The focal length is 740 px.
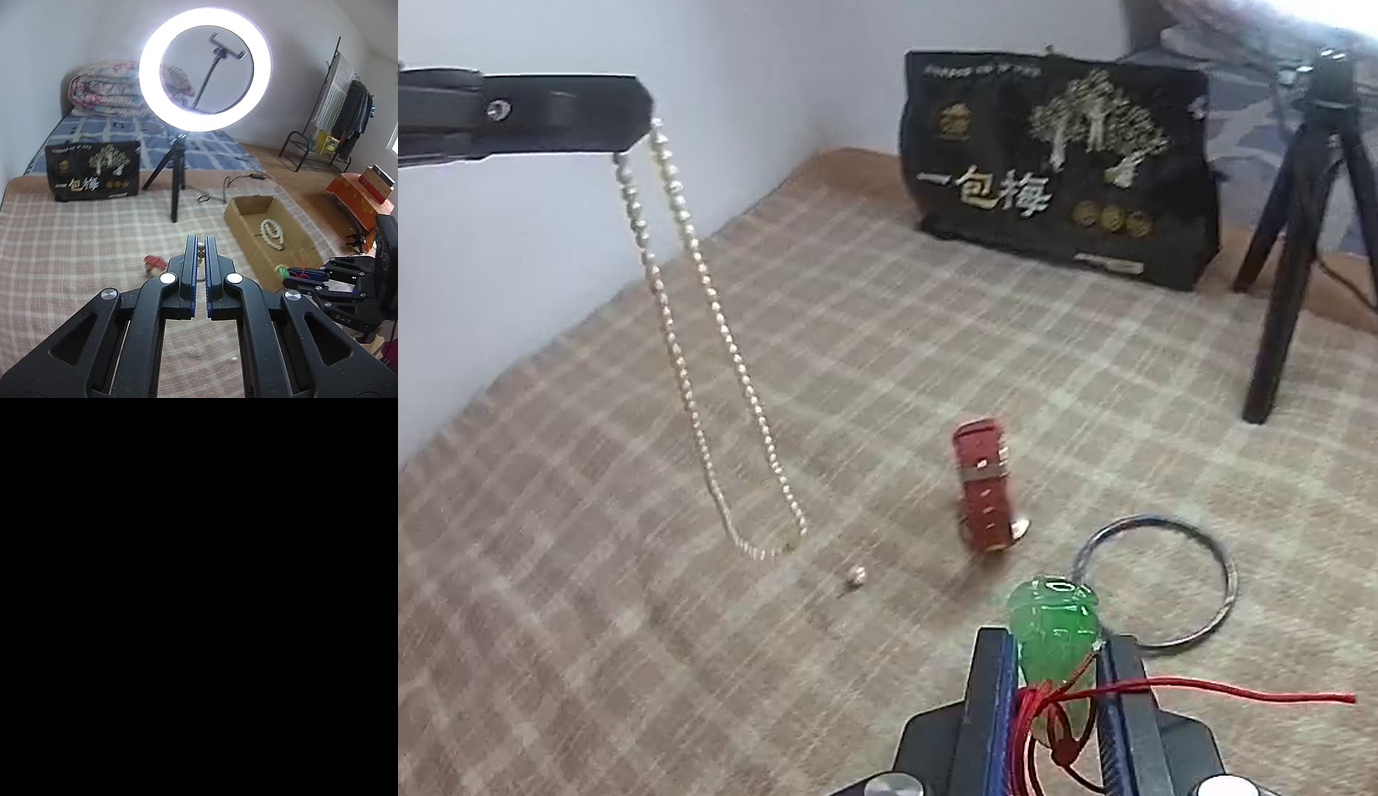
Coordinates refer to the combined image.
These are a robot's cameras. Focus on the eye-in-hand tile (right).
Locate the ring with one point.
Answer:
[1157, 581]

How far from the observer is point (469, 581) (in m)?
0.376

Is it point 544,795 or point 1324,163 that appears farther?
point 1324,163

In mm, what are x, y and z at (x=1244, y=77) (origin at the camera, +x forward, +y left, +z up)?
(899, -483, 475)

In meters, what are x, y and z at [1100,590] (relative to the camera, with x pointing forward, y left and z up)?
(0.296, -0.089, -0.082)

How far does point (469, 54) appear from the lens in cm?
43.6

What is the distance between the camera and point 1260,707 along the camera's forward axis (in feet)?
0.769

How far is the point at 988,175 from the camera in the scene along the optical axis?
51.6 cm

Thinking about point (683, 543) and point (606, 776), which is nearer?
point (606, 776)

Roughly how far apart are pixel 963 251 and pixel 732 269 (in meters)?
0.188

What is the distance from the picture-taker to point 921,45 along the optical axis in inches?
30.18

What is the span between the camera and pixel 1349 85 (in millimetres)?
296

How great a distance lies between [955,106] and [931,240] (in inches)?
4.22

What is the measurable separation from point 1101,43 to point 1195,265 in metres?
0.750

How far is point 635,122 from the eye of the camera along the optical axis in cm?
16.2

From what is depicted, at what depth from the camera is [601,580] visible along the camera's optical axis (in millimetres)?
357

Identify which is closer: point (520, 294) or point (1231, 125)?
point (520, 294)

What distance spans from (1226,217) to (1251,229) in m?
0.051
